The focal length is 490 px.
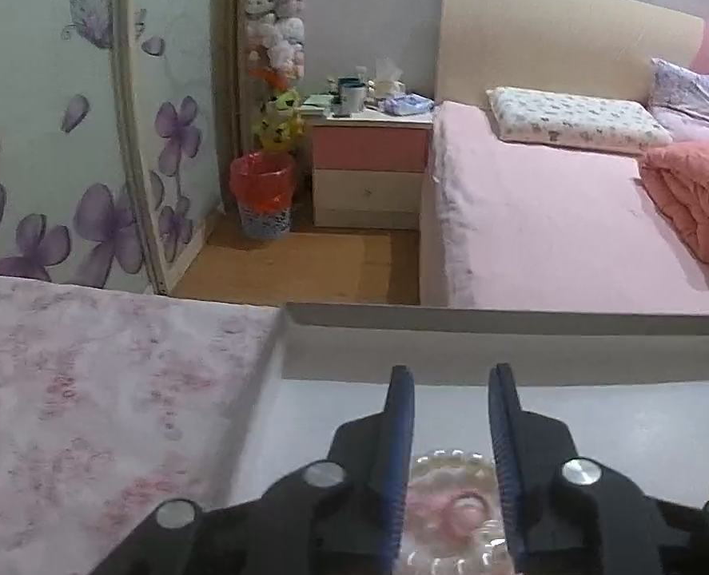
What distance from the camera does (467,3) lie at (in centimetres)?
168.8

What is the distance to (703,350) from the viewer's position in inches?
9.57

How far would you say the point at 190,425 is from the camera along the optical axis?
0.773 feet

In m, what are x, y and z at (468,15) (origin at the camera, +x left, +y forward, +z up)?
(-0.418, 1.711, 1.089)

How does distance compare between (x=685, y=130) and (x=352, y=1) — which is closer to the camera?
(x=685, y=130)

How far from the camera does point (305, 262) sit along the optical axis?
178.0 centimetres

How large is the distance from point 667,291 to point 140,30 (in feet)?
5.077

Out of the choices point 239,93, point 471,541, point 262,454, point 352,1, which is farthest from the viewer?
point 239,93

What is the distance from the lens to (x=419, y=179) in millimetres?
1805

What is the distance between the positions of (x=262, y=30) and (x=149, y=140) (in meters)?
0.675

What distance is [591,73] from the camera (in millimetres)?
1728

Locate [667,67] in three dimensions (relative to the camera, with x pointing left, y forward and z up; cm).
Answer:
(-126.6, 158.9, 92.6)

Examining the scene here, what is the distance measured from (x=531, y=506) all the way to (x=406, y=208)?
6.058 ft

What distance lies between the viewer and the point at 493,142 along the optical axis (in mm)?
1523

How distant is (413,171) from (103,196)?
1.102m

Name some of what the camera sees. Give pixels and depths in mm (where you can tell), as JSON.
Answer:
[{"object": "nightstand", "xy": [370, 172], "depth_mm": 1825}, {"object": "pink bed", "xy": [574, 236], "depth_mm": 1025}, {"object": "floral cloth", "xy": [14, 460]}, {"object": "red bin", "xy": [262, 196], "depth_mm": 1815}, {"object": "shallow white tray", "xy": [534, 320], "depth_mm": 253}]

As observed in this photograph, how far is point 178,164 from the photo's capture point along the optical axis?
1.636 metres

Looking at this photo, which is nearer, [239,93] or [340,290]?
[340,290]
